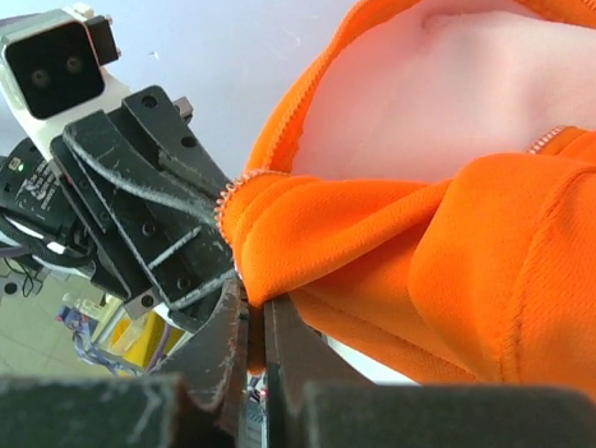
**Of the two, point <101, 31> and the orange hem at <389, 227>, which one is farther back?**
point <101, 31>

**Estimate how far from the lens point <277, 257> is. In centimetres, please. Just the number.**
12.9

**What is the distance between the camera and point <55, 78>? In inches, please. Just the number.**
9.3

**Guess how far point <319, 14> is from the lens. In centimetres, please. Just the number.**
67.1

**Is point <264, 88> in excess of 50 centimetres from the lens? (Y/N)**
Y

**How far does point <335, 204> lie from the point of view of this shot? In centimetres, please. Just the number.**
13.9

